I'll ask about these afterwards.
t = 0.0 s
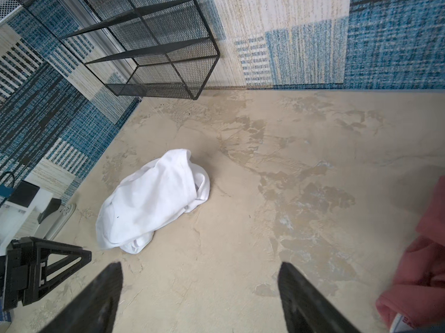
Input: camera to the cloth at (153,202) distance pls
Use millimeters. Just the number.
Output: 365
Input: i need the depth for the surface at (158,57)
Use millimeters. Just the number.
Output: 530
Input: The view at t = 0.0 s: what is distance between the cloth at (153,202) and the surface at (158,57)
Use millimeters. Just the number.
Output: 386
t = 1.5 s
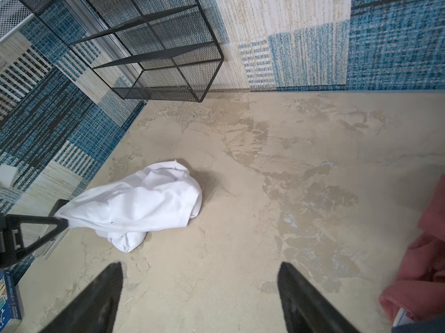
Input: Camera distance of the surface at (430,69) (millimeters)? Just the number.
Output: 332
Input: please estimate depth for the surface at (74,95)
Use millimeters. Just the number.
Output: 563
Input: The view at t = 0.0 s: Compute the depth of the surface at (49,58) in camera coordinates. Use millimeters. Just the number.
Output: 496
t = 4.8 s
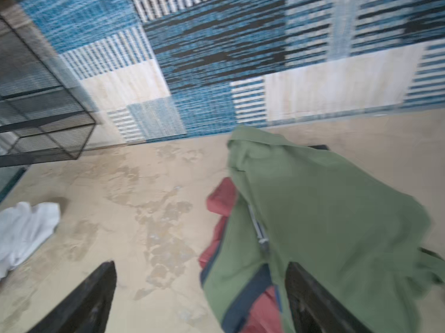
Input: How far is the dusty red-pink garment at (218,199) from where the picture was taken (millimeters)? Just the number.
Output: 316
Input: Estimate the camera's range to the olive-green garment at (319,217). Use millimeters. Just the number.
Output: 219
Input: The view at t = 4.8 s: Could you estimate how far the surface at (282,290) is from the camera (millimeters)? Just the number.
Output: 206
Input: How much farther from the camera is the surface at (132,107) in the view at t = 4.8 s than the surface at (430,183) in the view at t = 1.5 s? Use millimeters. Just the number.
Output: 220
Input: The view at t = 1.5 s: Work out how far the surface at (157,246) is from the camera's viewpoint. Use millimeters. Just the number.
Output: 371
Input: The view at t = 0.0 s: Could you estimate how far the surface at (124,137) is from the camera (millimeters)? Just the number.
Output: 589
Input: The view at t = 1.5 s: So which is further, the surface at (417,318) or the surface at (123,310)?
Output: surface at (123,310)
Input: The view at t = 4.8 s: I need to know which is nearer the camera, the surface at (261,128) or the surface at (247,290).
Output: surface at (247,290)
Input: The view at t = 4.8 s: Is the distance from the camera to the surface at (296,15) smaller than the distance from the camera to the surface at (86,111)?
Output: yes
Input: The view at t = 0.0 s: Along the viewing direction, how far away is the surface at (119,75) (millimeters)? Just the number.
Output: 663
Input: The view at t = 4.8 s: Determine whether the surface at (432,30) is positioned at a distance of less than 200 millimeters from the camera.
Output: no
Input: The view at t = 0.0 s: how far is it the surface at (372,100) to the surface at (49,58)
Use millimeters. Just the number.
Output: 750
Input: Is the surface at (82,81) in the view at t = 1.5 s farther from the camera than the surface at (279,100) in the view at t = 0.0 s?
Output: yes
